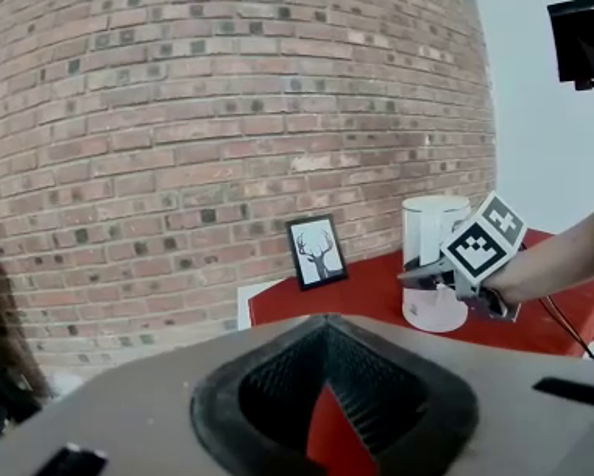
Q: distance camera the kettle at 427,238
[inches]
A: 13.2 in.
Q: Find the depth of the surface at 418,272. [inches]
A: 12.9 in.
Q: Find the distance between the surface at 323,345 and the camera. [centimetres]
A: 10.4 cm.
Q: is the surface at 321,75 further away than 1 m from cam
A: No.
